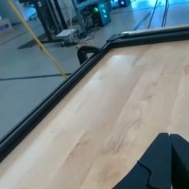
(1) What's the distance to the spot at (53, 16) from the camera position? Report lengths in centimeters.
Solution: roughly 411.6 centimeters
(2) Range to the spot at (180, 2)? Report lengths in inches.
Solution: roughly 147.2 inches
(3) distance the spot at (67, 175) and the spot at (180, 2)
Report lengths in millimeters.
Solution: roughly 4047 millimeters
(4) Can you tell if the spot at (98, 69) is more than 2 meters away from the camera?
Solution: no
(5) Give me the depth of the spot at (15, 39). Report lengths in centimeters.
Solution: roughly 567.4 centimeters
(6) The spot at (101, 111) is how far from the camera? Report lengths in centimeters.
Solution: roughly 44.4 centimeters
